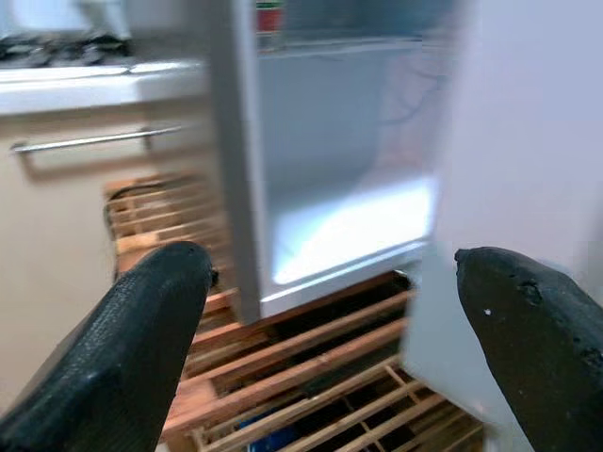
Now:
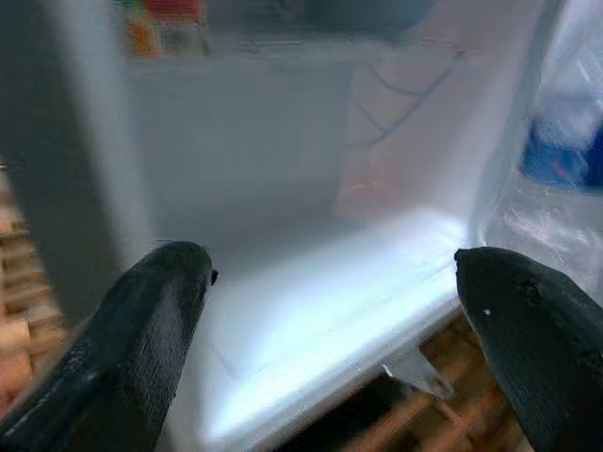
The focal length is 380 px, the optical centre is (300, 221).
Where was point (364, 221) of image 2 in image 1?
[392, 180]
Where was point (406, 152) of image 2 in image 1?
[429, 126]
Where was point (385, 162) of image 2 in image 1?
[413, 136]
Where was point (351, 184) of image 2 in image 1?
[385, 154]
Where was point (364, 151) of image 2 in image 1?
[396, 127]
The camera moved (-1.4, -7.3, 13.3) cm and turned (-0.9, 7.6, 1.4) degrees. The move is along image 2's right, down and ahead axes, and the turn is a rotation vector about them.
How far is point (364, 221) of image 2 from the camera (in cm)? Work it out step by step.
Match in image 1: (392, 180)
Lens distortion: small
Corrected for the turn = (392, 180) rotated by (0.9, -7.6, -1.4) degrees = (339, 173)
Parallax in y = 173 - 221 = -48 px
Pixels from centre = 173 - 221 = -48 px
Depth = (focal length * move down - pixels from centre * move ahead) / parallax = (380 * (-7.3) - (-48) * 13.3) / (-48) = (-2774 - (-638.4)) / (-48) = -2135.6 / (-48) = 44.5 cm
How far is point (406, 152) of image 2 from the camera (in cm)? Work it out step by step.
Match in image 1: (429, 126)
Lens distortion: small
Corrected for the turn = (429, 126) rotated by (0.9, -7.6, -1.4) degrees = (373, 121)
Parallax in x = 373 - 406 = -33 px
Pixels from centre = 373 - 300 = 73 px
Depth = (focal length * move right - pixels from centre * move ahead) / parallax = (380 * (-1.4) - 73 * 13.3) / (-33) = (-532 - 970.9) / (-33) = -1502.9 / (-33) = 45.5 cm
